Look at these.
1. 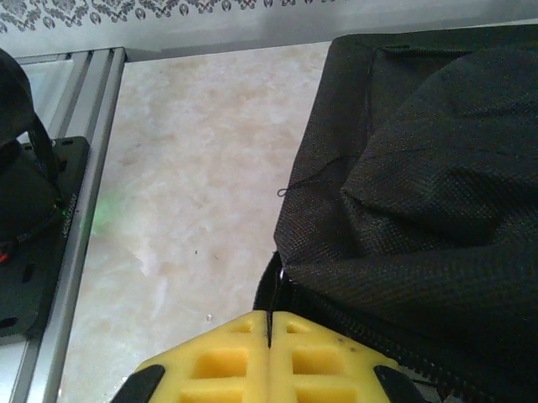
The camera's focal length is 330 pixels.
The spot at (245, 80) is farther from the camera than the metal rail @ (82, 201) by 125 mm.
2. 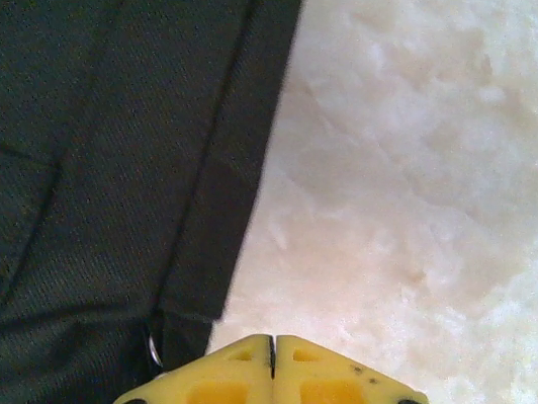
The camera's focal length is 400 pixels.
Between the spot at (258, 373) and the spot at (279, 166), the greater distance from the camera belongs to the spot at (279, 166).
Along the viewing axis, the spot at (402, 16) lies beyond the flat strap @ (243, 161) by 44 mm.
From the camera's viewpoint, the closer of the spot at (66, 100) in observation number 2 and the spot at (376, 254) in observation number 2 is the spot at (66, 100) in observation number 2.
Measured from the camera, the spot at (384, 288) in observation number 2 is 233 mm away.
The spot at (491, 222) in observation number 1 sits 79 mm from the camera.
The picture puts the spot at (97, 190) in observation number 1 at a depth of 297 mm.
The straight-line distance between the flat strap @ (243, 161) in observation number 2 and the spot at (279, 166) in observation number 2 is 30 mm.
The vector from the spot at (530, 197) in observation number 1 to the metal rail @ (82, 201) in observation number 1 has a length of 303 mm.
